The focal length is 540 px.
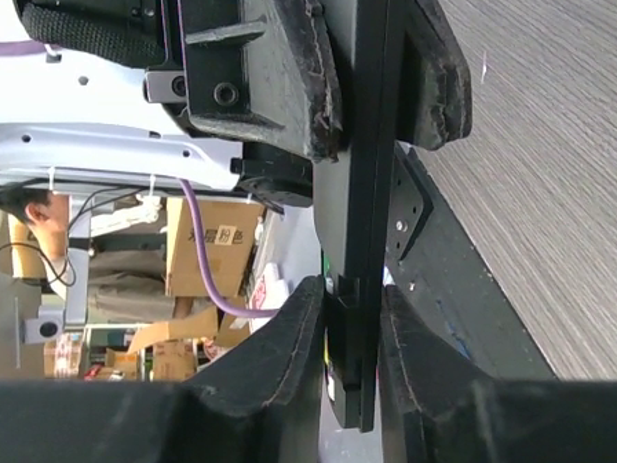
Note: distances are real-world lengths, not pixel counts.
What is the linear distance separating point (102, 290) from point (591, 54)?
1641mm

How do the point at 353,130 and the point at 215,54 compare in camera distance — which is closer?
the point at 353,130

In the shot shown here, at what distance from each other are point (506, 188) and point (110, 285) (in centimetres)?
156.6

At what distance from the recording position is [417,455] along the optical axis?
0.050m

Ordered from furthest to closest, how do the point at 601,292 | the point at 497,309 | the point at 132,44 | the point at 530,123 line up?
1. the point at 497,309
2. the point at 530,123
3. the point at 601,292
4. the point at 132,44

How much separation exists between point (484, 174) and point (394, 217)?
0.403 feet

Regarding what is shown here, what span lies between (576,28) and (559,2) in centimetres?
2.5

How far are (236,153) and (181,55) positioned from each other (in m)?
0.268

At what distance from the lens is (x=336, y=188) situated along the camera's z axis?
108 mm

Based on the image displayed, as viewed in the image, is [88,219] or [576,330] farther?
[88,219]

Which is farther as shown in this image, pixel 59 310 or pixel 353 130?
pixel 59 310

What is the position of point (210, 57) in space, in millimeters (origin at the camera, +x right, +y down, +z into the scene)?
(-27, -48, 150)

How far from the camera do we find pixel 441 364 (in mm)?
85

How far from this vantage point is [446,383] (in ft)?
0.249

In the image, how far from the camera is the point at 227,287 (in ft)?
3.490

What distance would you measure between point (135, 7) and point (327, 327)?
0.161m

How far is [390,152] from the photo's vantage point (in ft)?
0.309

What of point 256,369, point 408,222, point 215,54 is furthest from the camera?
point 408,222

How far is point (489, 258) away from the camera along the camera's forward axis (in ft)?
1.178

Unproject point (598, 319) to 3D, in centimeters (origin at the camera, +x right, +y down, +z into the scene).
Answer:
(15.2, 4.6, 26.9)

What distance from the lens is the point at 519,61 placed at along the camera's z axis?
33.8 centimetres

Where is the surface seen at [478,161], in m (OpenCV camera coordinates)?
(0.122, -0.050, 0.377)

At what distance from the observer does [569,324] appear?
28.8cm
